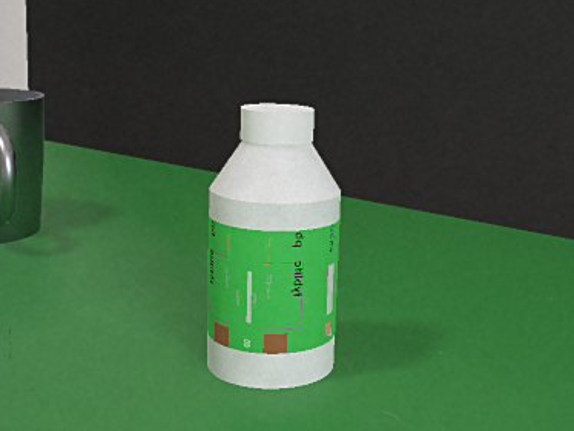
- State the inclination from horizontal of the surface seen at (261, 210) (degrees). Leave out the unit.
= 89
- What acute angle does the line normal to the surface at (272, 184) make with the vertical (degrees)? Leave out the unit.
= 57
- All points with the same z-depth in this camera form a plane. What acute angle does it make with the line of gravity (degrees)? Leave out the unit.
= 14
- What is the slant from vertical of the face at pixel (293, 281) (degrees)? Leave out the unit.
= 0
